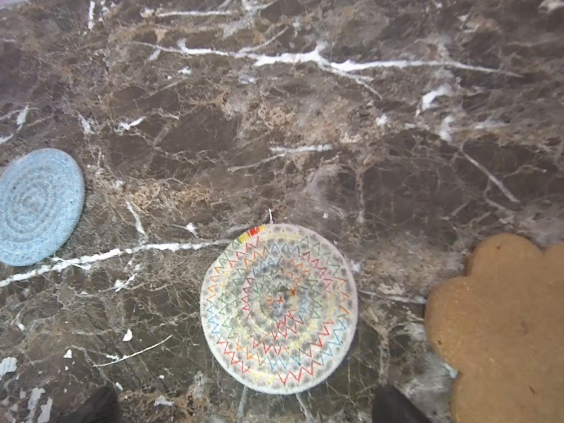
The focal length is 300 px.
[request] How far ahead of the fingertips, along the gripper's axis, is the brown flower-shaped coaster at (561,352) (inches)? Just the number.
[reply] 2.2
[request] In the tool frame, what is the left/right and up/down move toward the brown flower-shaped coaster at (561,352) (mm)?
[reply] 178 to the right / 44 down
